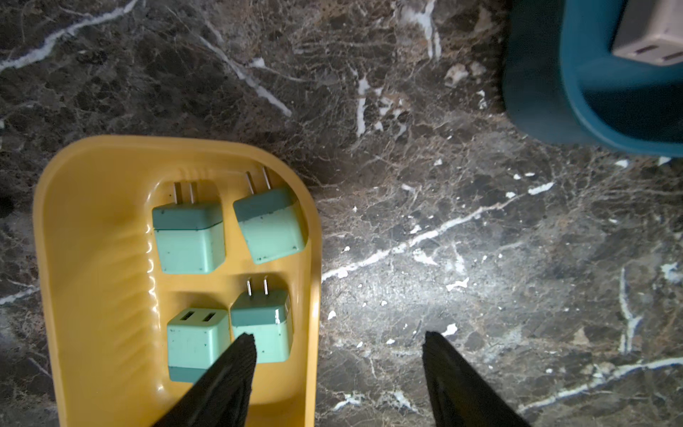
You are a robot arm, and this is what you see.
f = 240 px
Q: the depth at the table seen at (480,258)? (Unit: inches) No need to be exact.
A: approx. 7 inches
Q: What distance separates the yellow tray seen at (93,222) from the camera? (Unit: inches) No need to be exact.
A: approx. 6 inches
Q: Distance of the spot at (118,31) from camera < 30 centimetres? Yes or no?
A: yes
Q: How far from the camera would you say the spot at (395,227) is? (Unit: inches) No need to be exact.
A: approx. 7 inches
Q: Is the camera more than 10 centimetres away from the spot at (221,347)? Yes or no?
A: yes
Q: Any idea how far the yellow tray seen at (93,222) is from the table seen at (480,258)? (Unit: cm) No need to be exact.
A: approx. 28 centimetres
